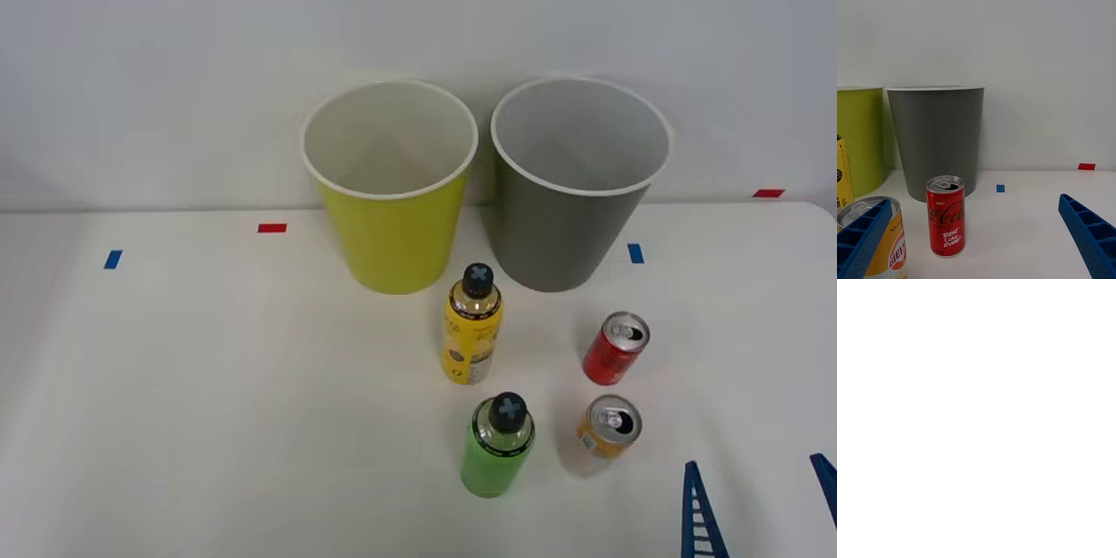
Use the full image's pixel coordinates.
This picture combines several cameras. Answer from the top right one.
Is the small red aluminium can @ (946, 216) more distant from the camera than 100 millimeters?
Yep.
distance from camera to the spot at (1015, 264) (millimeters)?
313 millimeters.
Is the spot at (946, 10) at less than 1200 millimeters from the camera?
Yep.
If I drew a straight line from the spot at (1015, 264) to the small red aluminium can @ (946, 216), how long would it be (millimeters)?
117 millimeters.
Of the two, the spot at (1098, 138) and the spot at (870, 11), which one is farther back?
The spot at (1098, 138).
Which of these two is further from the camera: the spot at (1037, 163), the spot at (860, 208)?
The spot at (1037, 163).
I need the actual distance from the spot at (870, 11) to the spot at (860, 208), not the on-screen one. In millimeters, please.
499 millimeters.
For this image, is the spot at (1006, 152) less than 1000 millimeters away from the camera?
Yep.
